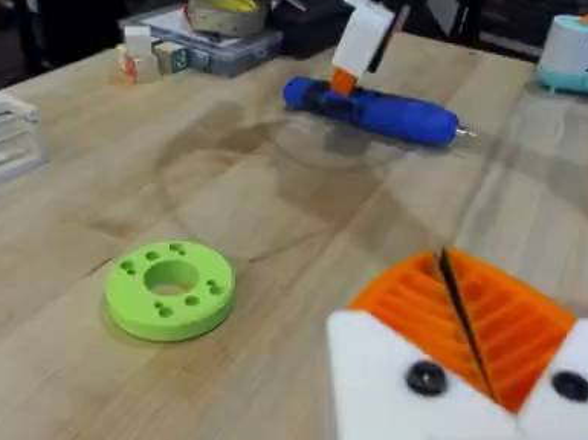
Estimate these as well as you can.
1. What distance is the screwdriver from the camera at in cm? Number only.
60.3
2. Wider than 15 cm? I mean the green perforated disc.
nope
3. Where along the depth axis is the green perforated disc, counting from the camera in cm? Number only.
40.6
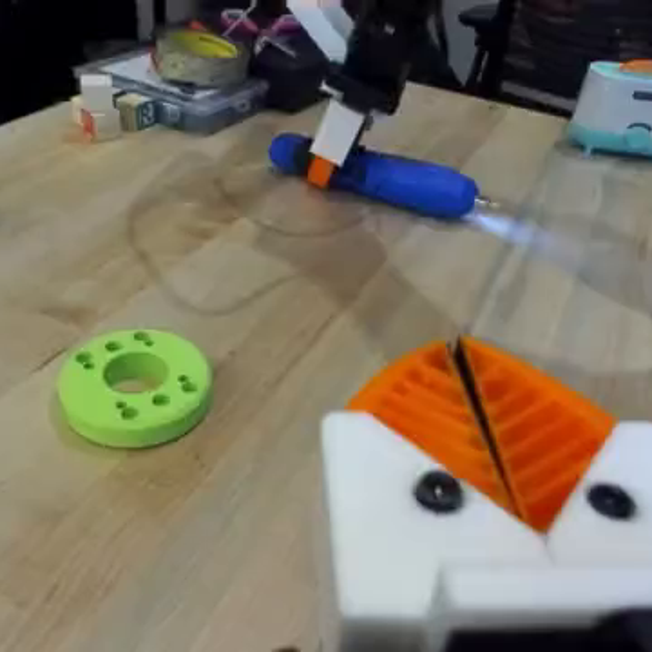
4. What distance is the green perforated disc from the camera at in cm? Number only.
40.6
